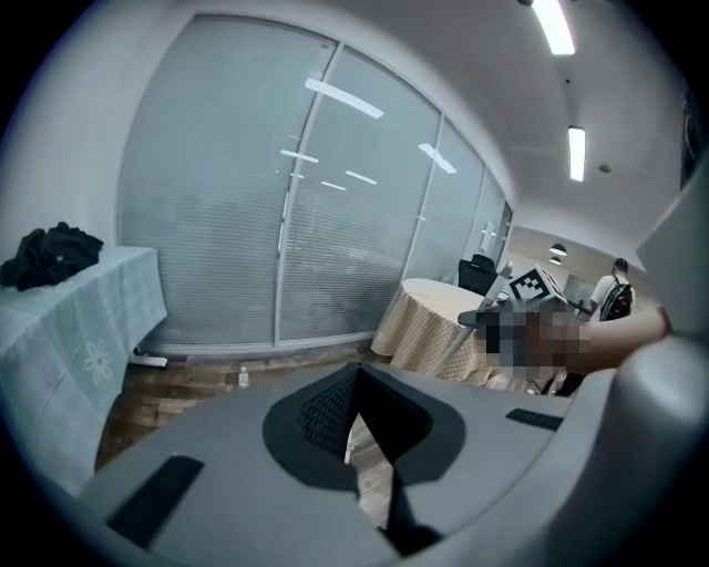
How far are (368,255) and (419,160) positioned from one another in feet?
3.068

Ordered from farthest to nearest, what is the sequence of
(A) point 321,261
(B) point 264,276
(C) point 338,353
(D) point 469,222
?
1. (D) point 469,222
2. (C) point 338,353
3. (A) point 321,261
4. (B) point 264,276

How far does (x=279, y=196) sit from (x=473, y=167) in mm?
2177

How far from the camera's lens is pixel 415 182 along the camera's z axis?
49.22 inches

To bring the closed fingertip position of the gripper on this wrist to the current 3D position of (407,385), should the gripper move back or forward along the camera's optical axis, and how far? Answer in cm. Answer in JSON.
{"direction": "back", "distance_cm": 3.4}

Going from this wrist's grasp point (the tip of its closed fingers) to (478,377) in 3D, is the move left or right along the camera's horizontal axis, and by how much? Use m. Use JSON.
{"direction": "right", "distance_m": 0.536}

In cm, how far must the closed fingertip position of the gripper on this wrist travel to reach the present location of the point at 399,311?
87.6

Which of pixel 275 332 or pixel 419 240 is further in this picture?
pixel 419 240

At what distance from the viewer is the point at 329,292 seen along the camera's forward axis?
4.118 ft

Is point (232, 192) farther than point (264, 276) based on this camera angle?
No

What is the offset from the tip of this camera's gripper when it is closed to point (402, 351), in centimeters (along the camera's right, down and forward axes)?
(23.7, 32.5, 73.3)

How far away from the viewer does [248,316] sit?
40.07 inches

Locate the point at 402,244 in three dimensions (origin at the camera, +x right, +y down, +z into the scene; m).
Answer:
(0.404, -0.328, 1.431)

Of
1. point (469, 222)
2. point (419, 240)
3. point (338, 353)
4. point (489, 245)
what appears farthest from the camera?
point (489, 245)

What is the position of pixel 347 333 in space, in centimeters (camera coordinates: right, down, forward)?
(-9.0, 49.2, 151.9)

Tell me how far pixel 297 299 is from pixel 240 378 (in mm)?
637

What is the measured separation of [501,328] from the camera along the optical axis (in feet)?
0.713

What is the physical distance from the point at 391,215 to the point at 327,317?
3.174ft

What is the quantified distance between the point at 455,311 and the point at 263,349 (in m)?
1.317

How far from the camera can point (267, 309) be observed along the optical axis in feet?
3.515

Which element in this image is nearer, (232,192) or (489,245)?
(232,192)

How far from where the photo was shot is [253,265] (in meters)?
0.927

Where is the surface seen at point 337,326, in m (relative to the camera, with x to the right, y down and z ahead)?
(-0.170, 0.390, 1.417)

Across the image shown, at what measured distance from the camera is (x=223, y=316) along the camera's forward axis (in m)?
0.924

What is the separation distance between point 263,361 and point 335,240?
1011mm

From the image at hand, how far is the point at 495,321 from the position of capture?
23.2cm

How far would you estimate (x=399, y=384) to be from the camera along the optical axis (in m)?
0.077
